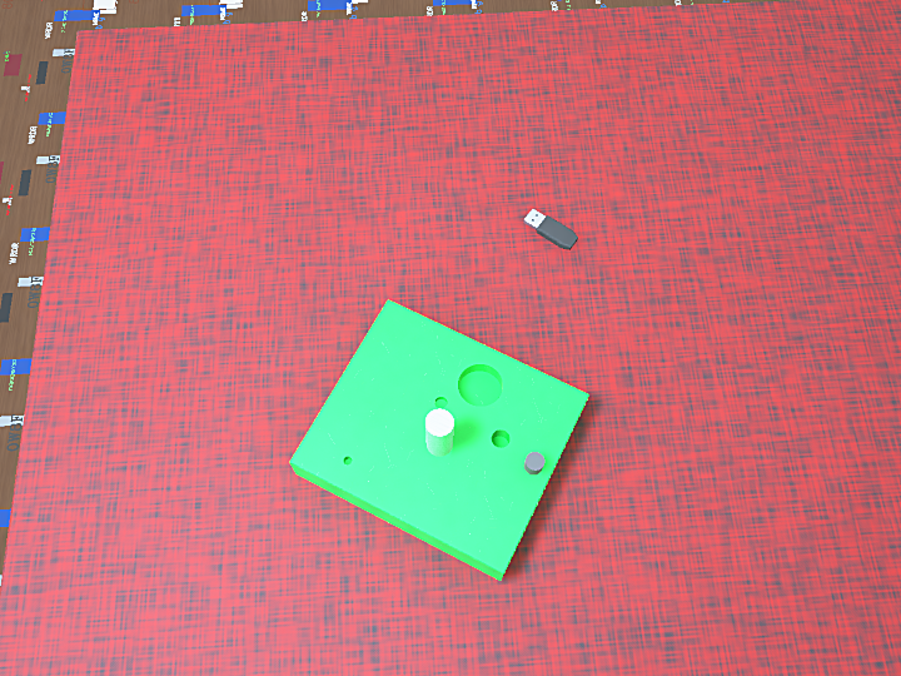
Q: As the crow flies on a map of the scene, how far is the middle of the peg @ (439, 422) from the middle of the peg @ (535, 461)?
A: 6.1 cm.
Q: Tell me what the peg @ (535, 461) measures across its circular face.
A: 1.2 cm.
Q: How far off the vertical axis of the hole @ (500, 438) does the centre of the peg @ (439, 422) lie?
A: 3.9 cm.
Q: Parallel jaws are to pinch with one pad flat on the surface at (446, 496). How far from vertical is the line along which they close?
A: 0 degrees.
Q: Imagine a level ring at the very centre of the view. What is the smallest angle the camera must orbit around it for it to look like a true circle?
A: 24 degrees.
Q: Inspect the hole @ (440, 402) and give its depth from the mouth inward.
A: 0.5 cm.
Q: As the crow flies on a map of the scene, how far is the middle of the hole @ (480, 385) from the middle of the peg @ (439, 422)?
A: 4.8 cm.
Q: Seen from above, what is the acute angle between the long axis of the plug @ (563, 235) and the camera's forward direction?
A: 55 degrees.
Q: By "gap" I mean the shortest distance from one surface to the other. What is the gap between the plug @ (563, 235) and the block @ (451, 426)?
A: 10.7 cm.
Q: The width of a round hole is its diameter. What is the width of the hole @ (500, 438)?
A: 1.2 cm.
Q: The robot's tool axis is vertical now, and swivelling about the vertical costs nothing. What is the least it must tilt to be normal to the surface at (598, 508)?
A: 0 degrees.
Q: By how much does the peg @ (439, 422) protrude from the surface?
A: 4.3 cm.
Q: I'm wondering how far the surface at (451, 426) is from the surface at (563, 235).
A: 19.8 cm.
